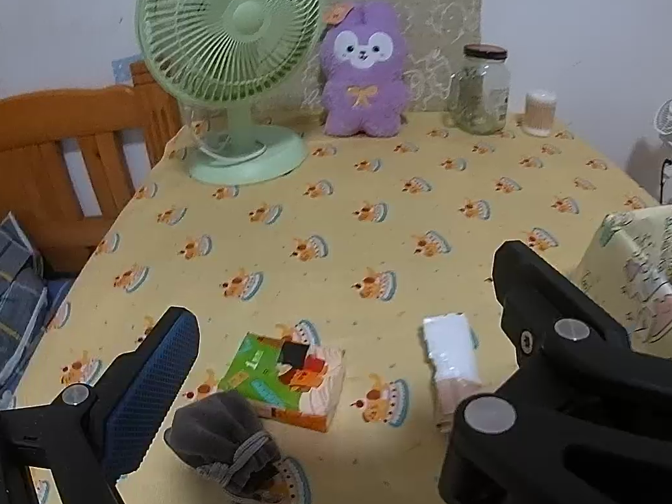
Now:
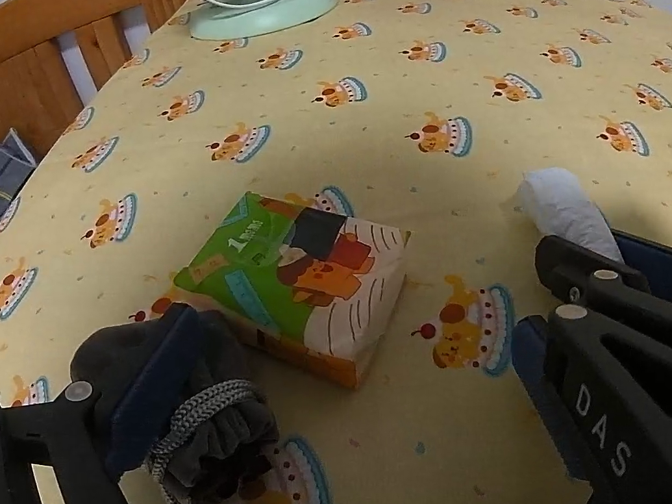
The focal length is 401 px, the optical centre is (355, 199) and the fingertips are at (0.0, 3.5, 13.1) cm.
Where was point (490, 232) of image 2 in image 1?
[399, 349]
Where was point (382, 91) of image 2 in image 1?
[338, 249]
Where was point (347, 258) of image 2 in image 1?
[313, 367]
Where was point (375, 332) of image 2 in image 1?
[332, 403]
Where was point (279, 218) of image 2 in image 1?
[272, 348]
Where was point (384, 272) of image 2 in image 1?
[333, 373]
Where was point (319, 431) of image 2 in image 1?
[301, 453]
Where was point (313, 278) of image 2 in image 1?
[298, 379]
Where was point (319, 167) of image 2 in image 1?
[296, 306]
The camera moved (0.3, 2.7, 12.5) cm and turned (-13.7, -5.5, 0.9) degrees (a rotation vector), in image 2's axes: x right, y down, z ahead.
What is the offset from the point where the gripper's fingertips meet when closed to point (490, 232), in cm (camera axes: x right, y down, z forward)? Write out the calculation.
Match in image 1: (399, 349)
Lens distortion: small
With the camera's turn undone = (399, 349) rotated by (13.7, 5.5, -0.9) degrees = (437, 247)
Parallax in x = 437 - 490 = -53 px
Pixels from centre = 437 - 355 = 82 px
Depth = (focal length · move right - pixels from centre · move ahead) / parallax = (401 · 0.3 - 82 · 12.5) / (-53) = (120.3 - 1025) / (-53) = -904.7 / (-53) = 17.1 cm
Right of the camera ≈ 6.0 cm
Down from the camera ≈ 1.5 cm
Offset = (right, down, depth) - fingertips = (6.0, 1.5, 17.1) - (0.0, 3.5, 13.1) = (6.0, -2.0, 4.0) cm
Between the fingers? no
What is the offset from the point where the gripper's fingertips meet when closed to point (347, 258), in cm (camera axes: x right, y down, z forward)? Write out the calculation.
Match in image 1: (313, 367)
Lens distortion: too large to triangulate
Depth by eye ≈ 13.2 cm
Right of the camera = (x - centre x) · depth / focal length = (347 - 355) · 13.2 / 401 = -0.3 cm
Down from the camera = (y - centre y) · depth / focal length = (258 - 199) · 13.2 / 401 = 1.9 cm
Offset = (right, down, depth) - fingertips = (-0.3, 1.9, 13.2) - (0.0, 3.5, 13.1) = (-0.3, -1.6, 0.1) cm
Between the fingers? maybe
